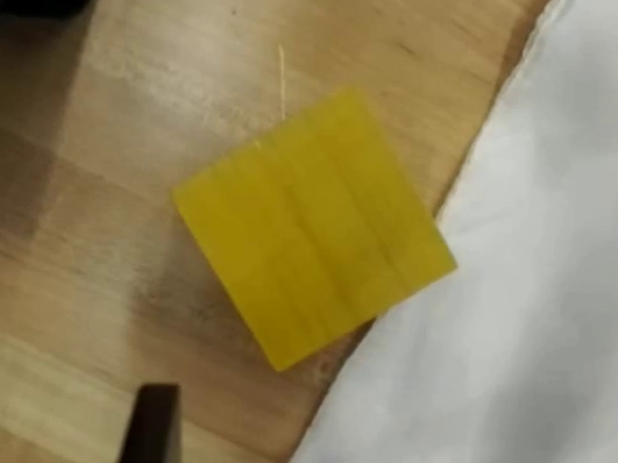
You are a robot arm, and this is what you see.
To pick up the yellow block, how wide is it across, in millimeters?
49
